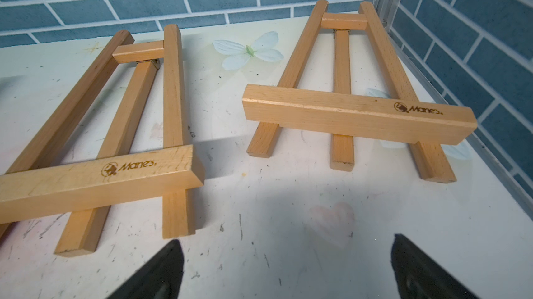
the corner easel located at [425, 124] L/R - Right.
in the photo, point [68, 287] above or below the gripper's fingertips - Below.
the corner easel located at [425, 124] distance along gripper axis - 93 millimeters.
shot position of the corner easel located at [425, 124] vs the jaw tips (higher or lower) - Higher.
